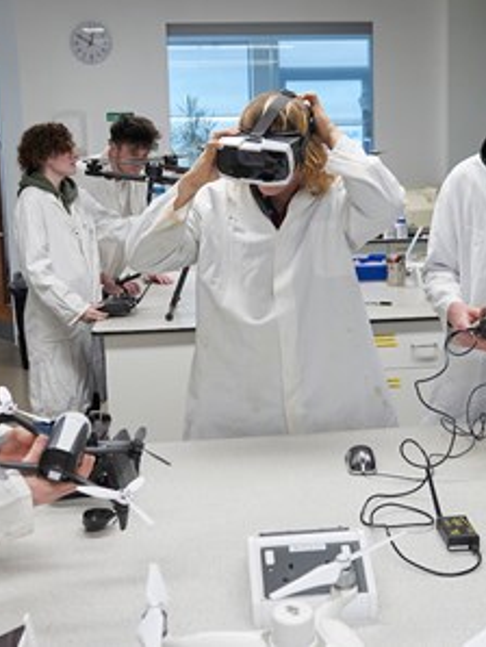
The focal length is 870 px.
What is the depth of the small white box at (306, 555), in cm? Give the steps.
Edge pixels: (248, 577), (374, 577)
Physical span ≈ 18.4 cm
Apparent span = 374 - 248 = 126 px
Distance from the camera = focal length × physical span / apparent span = 870 × 18.4 / 126 = 127.0 cm
